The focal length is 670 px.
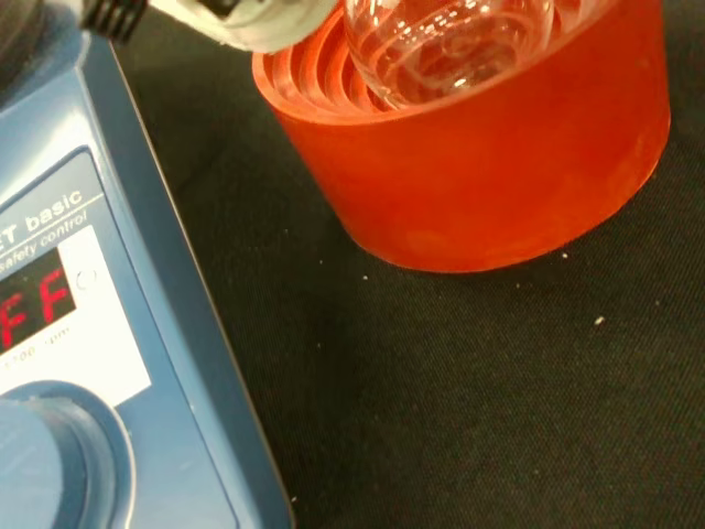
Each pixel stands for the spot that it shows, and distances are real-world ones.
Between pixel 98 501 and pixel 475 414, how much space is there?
73 millimetres

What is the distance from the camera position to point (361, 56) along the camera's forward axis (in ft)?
0.539

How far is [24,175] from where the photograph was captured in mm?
153

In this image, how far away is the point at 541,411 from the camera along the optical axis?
5.30 inches

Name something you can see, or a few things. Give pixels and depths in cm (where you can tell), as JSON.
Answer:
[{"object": "stand", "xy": [485, 165], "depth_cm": 13.7}, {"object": "clear bulb", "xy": [441, 50]}]

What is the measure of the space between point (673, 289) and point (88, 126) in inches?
5.21

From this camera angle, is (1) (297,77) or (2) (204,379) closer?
(2) (204,379)

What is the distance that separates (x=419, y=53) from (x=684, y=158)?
0.220 feet

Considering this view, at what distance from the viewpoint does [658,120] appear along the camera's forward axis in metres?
0.157

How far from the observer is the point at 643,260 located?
146 mm

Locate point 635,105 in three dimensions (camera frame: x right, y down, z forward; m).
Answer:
(0.059, -0.034, 0.144)

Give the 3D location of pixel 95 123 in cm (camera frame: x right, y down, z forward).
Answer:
(-6.0, -3.2, 15.5)

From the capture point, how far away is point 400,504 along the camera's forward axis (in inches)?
5.28

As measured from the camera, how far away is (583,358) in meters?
0.138

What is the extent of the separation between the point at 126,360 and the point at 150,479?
0.074ft

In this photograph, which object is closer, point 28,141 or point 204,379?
point 204,379

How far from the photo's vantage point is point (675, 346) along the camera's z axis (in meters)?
0.132

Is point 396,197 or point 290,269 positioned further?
point 290,269
